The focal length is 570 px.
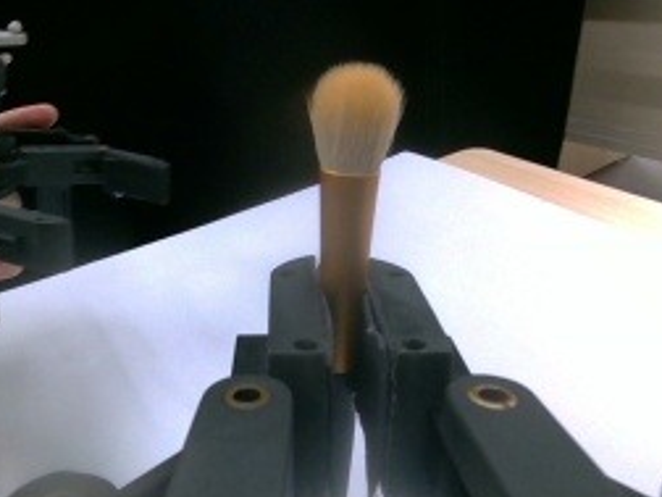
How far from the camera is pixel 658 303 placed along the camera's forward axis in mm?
376

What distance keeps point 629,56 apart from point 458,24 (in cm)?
45.7

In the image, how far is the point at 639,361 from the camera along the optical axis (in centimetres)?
33.3

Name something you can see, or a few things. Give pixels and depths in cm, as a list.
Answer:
- makeup brush [350,203]: 8.7 cm

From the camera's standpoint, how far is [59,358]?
39.4cm

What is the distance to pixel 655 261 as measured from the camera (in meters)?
0.42

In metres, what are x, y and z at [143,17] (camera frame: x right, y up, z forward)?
(-0.343, 0.422, 1.029)

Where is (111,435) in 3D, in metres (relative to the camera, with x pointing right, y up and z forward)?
(-0.130, -0.110, 0.324)

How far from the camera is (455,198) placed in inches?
21.43

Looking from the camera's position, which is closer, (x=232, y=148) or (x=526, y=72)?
(x=232, y=148)

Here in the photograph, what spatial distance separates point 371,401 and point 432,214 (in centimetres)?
44.9

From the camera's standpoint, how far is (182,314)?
0.43 metres

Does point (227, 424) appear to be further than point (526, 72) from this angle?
No

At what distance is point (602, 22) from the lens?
5.127 feet

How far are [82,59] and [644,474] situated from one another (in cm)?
102.1

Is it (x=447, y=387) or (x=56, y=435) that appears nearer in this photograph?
(x=447, y=387)

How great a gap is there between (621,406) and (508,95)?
1.25 m

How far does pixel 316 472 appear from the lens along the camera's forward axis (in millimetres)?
80
